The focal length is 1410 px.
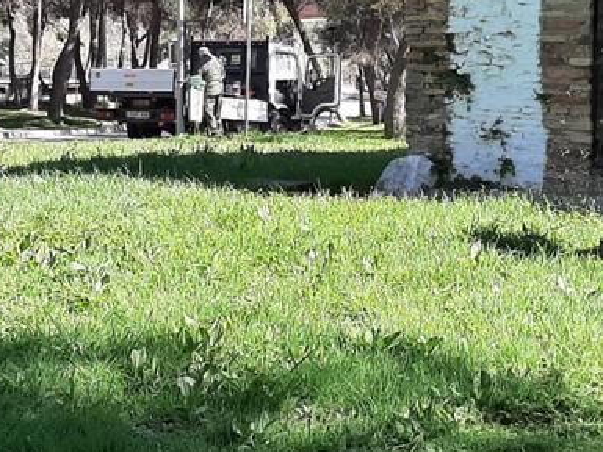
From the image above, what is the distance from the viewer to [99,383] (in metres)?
4.14

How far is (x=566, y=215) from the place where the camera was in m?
7.38

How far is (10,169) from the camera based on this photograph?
32.4 ft

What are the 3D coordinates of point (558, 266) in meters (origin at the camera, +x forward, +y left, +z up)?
(6.00, -1.10, -0.17)

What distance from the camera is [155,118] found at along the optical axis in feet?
82.2

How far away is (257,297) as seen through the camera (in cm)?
533

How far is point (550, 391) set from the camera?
13.6ft

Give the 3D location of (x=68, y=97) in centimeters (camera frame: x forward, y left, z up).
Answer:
(4978, 820, 454)

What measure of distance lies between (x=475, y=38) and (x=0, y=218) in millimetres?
3489

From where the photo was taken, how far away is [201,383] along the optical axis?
161 inches

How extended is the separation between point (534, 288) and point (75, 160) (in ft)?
19.2

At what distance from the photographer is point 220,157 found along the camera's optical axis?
1130 cm

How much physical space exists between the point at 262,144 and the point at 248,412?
10343 millimetres

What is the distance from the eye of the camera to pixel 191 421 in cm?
392

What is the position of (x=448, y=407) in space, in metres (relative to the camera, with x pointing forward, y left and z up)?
(3.99, -0.42, -0.51)

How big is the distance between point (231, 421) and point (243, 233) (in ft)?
9.12

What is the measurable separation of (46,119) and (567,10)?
92.7 ft
